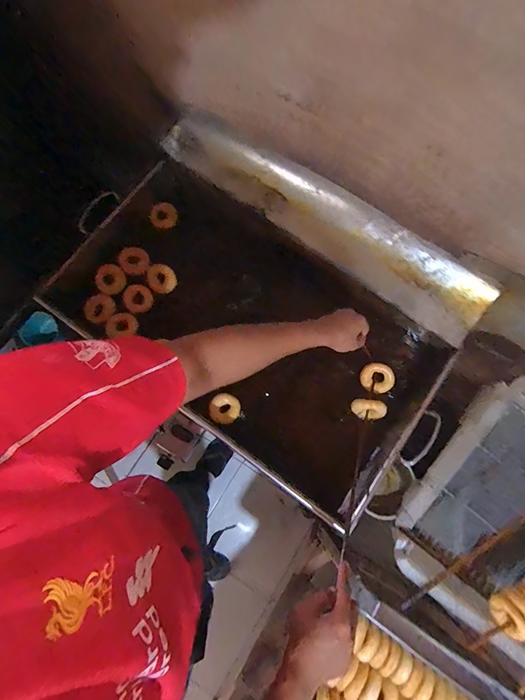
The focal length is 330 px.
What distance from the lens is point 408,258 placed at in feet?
2.384

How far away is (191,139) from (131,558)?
2.729ft

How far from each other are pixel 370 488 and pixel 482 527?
0.995ft

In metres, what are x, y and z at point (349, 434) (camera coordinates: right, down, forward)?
(0.206, 0.201, 0.781)

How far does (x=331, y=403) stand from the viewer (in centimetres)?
79.4

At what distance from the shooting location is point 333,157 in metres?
0.664

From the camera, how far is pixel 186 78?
2.301 ft

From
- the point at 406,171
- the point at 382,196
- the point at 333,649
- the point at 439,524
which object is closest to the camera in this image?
the point at 333,649

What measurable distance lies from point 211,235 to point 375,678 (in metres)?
1.047

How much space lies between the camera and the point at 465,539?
73.1 cm

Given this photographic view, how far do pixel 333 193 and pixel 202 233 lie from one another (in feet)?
1.175

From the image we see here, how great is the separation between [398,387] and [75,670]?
29.37 inches

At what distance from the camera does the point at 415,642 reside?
2.339ft

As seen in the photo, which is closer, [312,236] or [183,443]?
[312,236]

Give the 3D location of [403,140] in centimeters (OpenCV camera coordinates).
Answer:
(24.2, -36.0, 56.5)

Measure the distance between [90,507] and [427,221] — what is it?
0.714 metres

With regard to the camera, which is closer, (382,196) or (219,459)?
(382,196)

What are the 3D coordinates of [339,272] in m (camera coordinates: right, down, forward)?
(0.192, -0.192, 0.819)

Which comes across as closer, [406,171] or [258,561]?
[406,171]

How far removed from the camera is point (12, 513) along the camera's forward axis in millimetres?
196

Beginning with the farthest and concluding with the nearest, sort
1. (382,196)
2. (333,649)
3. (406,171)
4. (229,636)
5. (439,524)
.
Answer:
(229,636) > (439,524) > (382,196) > (406,171) > (333,649)

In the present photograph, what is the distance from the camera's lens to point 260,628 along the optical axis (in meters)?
1.276

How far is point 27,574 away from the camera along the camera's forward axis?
0.199 meters
